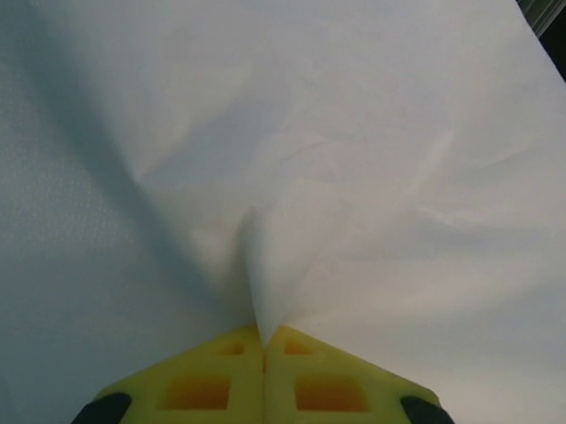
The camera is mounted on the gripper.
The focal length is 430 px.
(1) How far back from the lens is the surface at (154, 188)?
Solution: 9.5 centimetres.
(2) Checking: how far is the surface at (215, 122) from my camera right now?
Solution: 10.2 centimetres.
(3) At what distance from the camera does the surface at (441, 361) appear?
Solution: 11.0 centimetres.
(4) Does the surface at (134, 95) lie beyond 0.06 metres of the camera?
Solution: Yes.
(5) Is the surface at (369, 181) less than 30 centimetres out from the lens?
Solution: Yes.
